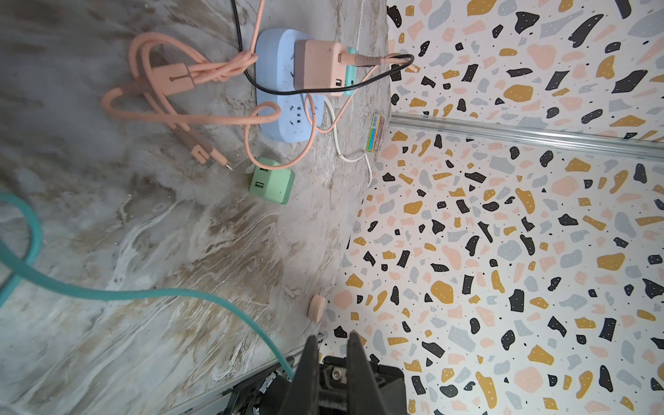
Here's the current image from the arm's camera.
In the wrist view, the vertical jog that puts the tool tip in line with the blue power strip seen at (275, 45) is 4.8 inches up.
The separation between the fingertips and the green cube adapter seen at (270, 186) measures 7.3 inches.
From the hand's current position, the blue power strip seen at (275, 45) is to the left.
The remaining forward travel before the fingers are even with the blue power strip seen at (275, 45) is 7.5 inches.
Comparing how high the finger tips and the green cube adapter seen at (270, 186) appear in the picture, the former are lower.
